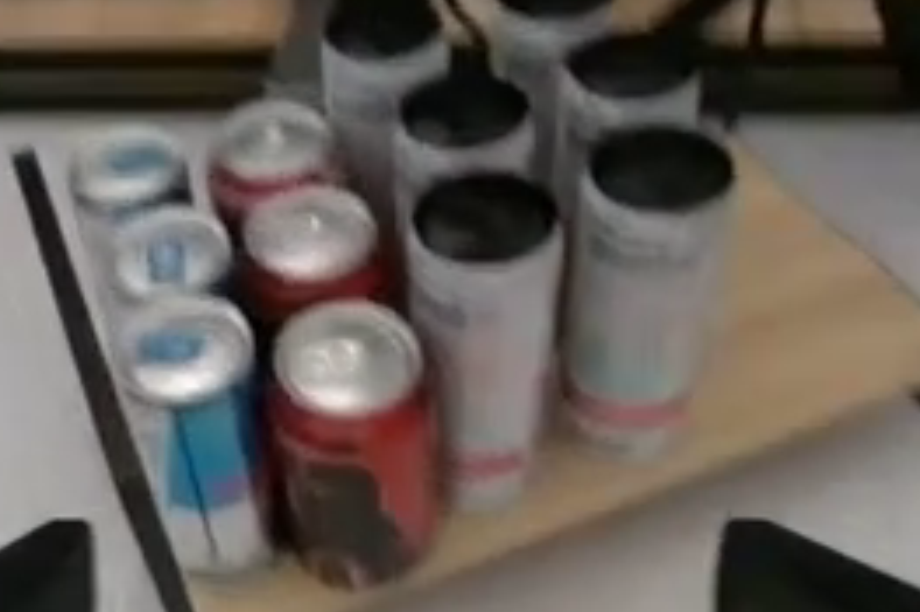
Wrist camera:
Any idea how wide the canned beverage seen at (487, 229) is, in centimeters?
approximately 5.0 cm
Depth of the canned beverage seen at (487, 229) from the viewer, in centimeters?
approximately 41.3 cm
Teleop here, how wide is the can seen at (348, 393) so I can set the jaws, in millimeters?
approximately 60 mm
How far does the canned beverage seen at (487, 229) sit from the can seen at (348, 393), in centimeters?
approximately 7.9 cm
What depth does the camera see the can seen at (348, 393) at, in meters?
approximately 0.411 m
